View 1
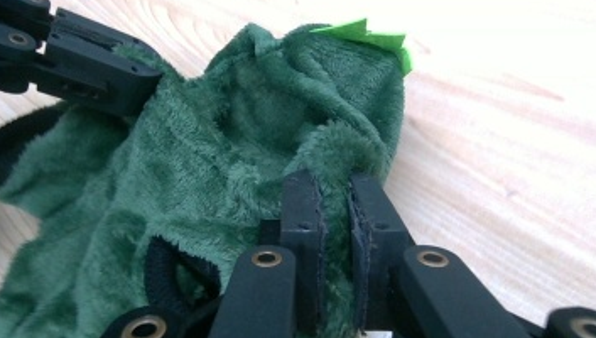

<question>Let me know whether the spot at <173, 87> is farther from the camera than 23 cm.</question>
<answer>No</answer>
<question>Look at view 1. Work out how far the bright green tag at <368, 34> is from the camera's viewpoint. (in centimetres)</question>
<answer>12.6 cm</answer>
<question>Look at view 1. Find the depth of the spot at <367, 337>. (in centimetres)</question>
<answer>13.7 cm</answer>
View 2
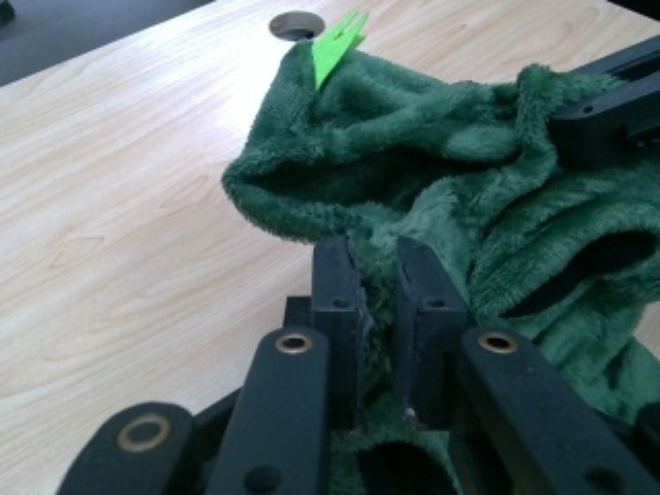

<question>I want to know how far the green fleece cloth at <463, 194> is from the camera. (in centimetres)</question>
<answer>12.5 cm</answer>
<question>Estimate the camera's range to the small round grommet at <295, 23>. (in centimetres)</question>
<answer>39.5 cm</answer>
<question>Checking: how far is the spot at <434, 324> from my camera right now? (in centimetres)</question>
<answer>7.6 cm</answer>
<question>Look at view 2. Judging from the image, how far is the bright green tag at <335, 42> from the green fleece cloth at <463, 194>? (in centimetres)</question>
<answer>6.4 cm</answer>
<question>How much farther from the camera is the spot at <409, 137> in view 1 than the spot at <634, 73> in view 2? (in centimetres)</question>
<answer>4.3 cm</answer>
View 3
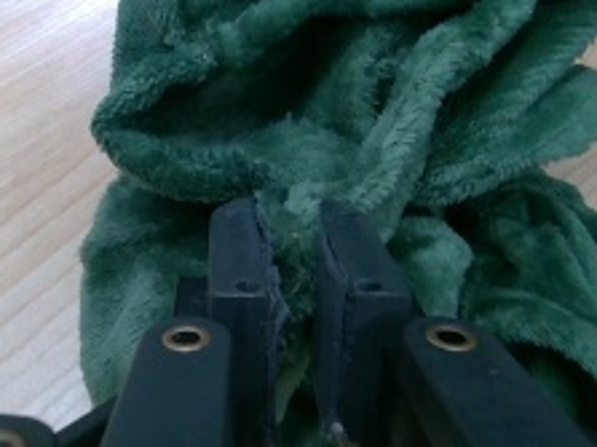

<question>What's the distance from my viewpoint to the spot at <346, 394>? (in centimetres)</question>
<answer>7.6 cm</answer>
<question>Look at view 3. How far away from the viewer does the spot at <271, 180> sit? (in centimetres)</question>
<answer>11.1 cm</answer>
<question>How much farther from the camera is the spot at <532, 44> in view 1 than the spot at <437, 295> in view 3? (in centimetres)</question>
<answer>7.6 cm</answer>
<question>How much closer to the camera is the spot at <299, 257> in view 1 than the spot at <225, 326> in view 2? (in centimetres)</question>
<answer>15.6 cm</answer>
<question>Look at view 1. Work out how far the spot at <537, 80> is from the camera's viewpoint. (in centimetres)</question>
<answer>19.2 cm</answer>
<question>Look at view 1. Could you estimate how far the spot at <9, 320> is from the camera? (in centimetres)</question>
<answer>11.9 cm</answer>
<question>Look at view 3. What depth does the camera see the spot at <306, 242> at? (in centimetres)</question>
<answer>9.5 cm</answer>
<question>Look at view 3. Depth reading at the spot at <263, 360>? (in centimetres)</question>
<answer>7.8 cm</answer>
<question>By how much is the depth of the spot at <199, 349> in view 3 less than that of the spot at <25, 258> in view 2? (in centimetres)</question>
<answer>18.6 cm</answer>
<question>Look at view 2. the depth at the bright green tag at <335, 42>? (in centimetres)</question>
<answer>14.3 cm</answer>
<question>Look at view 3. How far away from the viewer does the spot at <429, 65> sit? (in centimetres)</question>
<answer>13.0 cm</answer>
